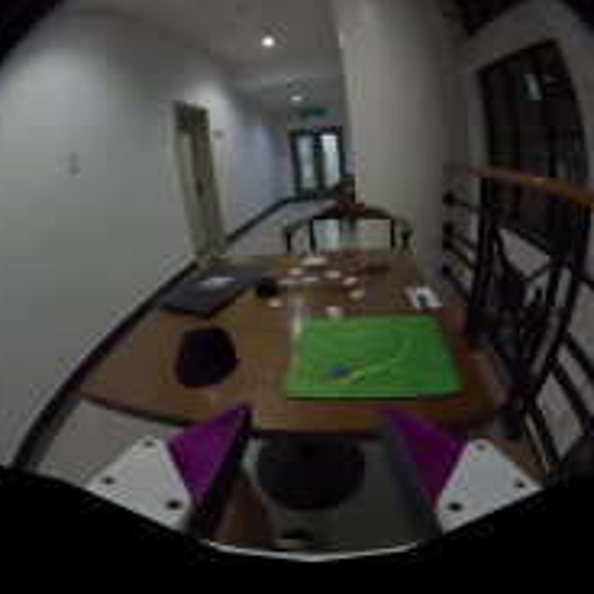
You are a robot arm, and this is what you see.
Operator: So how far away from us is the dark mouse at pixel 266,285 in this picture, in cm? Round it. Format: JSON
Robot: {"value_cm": 67}
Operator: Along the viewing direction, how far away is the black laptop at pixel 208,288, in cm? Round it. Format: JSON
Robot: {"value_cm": 73}
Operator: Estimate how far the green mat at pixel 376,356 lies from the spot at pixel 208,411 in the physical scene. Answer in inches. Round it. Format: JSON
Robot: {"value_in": 11}
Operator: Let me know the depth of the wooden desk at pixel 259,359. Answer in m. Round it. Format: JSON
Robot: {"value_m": 0.46}
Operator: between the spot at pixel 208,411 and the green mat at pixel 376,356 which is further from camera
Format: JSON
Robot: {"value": "green mat at pixel 376,356"}
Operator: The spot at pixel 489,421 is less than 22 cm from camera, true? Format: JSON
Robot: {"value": false}
